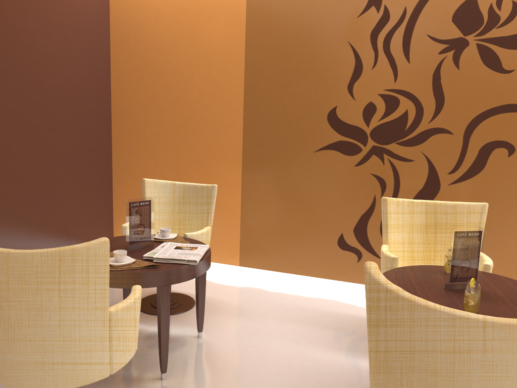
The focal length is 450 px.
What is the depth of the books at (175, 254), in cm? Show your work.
Edge pixels: (142, 256), (208, 246)
Physical size ≈ 41.9 cm
Size in the image = √((208 - 142)² + (256 - 246)²) = 67 px
Depth = focal length × physical size / size in the image = 450 × 41.9 / 67 = 281.4 cm
